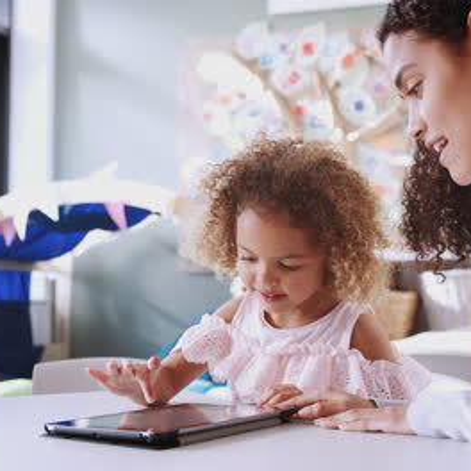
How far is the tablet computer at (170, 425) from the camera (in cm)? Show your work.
Opposite edges: (74, 438), (297, 409)
Real span: about 17.7 cm
Span in the image = sqrt((297 - 74)^2 + (438 - 409)^2) = 225 px
Focal length: about 870 px
Distance from the camera = focal length * real span / span in the image = 870 * 17.7 / 225 = 68.4 cm
